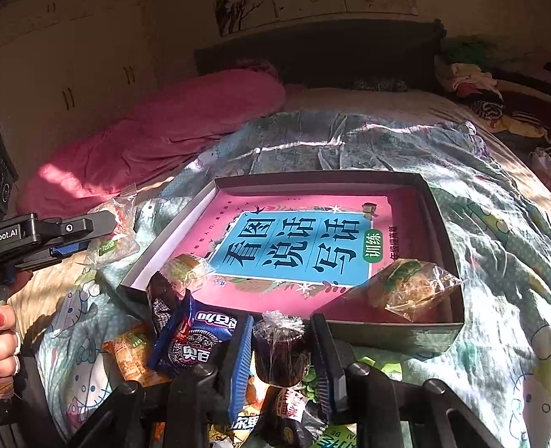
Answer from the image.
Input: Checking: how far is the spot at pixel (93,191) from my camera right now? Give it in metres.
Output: approx. 0.549 m
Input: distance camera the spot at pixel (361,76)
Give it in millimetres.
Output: approx. 1600 mm
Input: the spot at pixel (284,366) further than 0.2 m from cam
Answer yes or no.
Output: no
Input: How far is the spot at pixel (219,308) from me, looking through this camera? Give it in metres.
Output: approx. 0.171 m
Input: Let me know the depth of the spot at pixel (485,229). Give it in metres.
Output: approx. 0.215 m
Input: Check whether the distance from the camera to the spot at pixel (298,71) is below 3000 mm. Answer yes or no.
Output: yes
